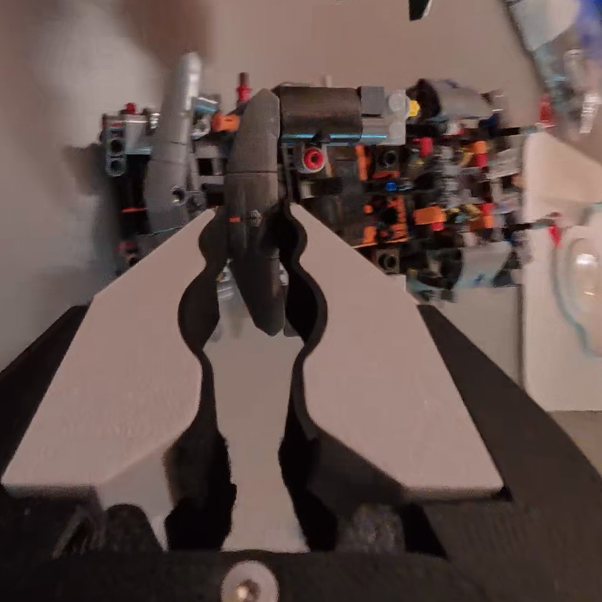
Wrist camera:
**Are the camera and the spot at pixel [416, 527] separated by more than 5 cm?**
yes

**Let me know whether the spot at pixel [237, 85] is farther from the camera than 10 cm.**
yes

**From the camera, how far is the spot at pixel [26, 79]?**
17.3 cm

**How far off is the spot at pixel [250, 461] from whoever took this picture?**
24.0 cm

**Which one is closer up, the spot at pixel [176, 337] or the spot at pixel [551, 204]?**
the spot at pixel [176, 337]

